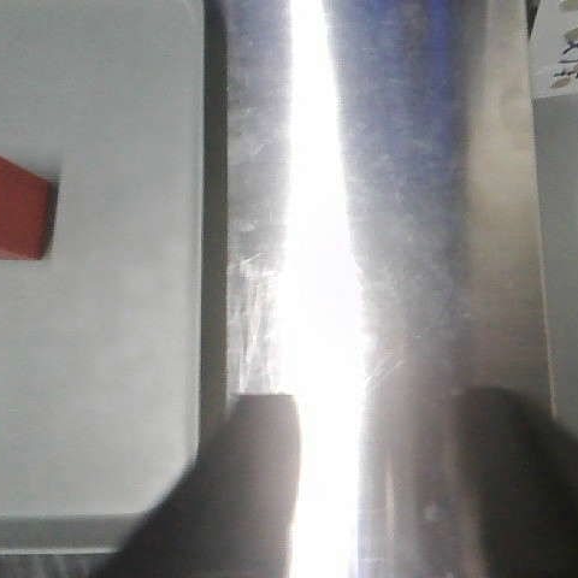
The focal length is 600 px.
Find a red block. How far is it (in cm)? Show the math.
Location: (17, 192)
Edges: (19, 167), (19, 258)
Size in pixels = 258 - 167 = 91 px
Real size ≈ 3.6 cm
Depth = focal length × real size / size in pixels = 600 × 3.6 / 91 = 23.7 cm
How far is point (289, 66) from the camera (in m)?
0.276
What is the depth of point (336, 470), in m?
0.273
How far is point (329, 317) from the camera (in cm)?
25.5
